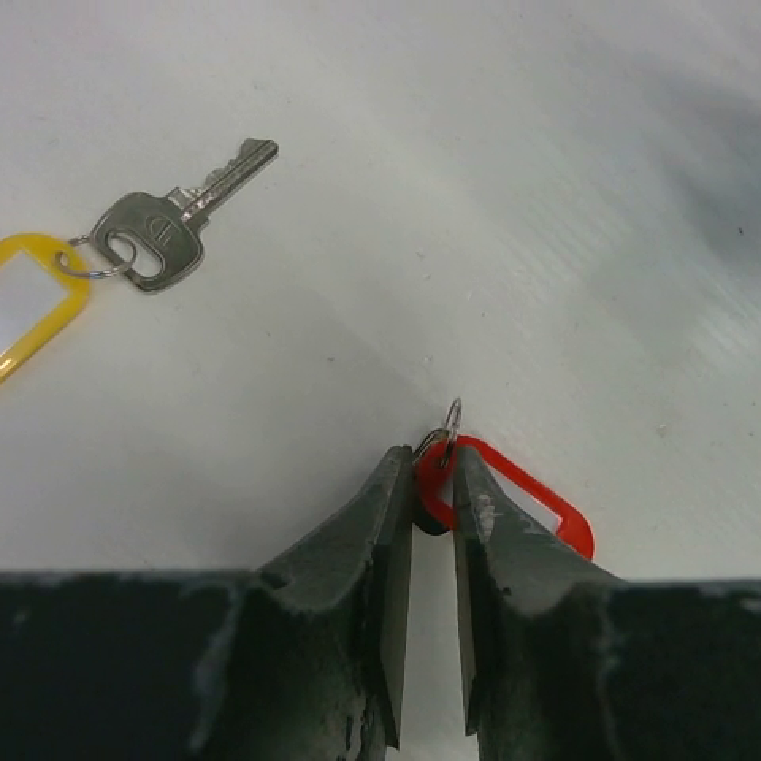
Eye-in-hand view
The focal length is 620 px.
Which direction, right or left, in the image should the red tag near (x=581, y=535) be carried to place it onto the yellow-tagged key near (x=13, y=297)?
left

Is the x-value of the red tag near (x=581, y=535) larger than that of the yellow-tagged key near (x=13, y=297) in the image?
yes

